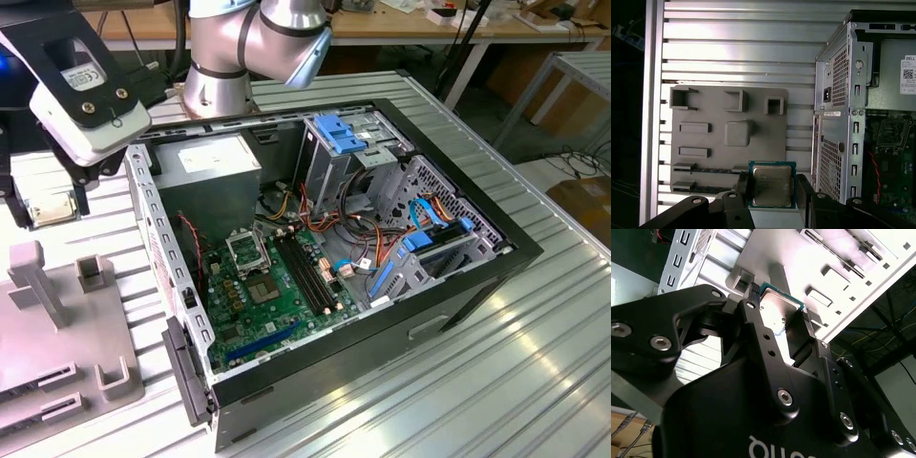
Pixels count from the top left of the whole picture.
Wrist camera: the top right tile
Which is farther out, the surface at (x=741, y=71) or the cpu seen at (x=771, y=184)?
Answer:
The surface at (x=741, y=71) sits farther back.
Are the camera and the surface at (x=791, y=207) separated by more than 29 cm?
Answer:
No
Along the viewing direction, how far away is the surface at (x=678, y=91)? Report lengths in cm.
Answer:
36.1 cm or so.
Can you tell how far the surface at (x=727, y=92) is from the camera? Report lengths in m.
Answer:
Its depth is about 0.350 m.
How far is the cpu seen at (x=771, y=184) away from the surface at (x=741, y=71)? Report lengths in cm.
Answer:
Straight line: 27.3 cm.
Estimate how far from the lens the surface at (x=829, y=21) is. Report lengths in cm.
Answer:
Roughly 37.6 cm.
